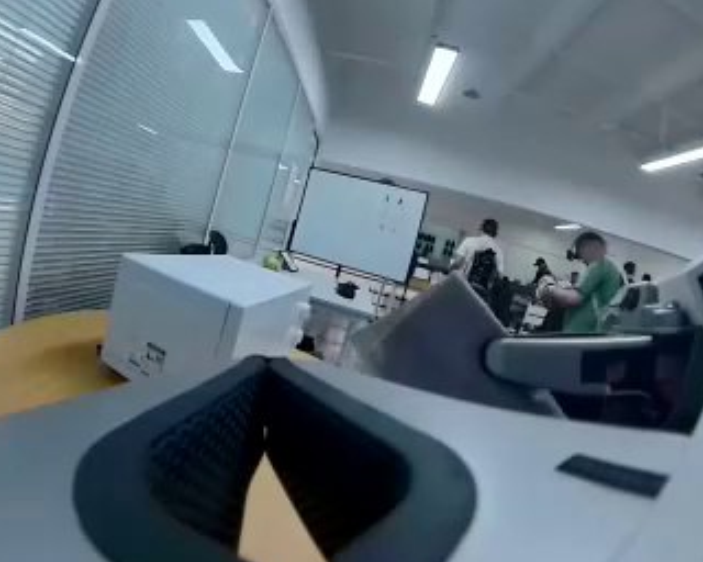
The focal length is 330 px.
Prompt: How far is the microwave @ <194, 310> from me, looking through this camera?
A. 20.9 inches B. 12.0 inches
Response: A

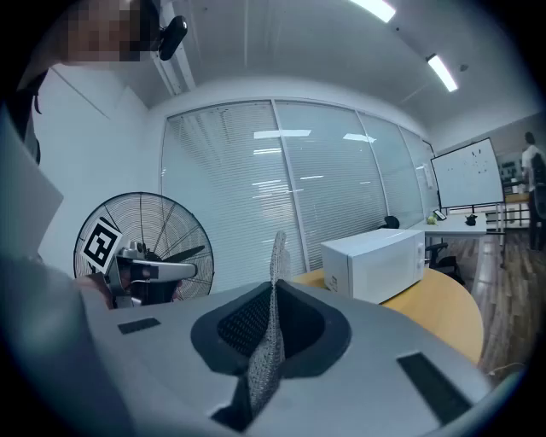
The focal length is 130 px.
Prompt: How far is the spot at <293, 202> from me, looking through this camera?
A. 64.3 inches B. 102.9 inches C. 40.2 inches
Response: C

